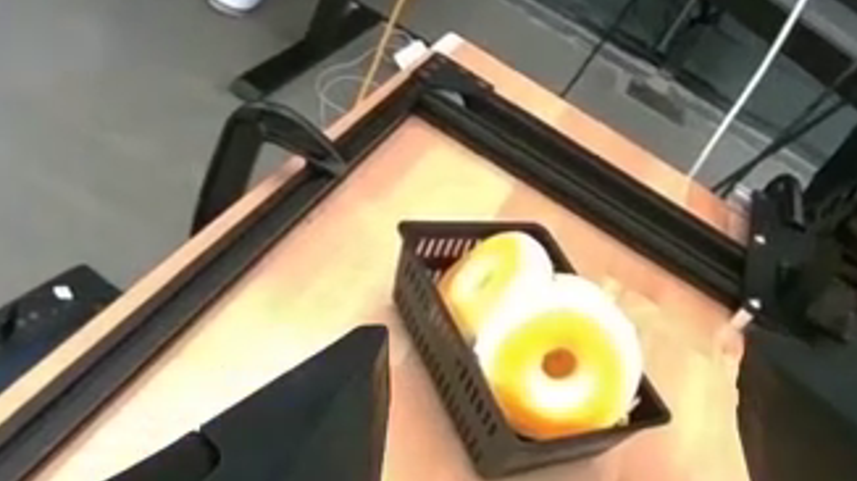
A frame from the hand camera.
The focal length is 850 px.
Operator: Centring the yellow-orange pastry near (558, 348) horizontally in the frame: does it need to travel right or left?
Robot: Left
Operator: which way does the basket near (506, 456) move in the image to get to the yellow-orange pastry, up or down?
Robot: Up
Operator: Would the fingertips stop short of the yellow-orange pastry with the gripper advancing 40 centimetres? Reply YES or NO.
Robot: NO
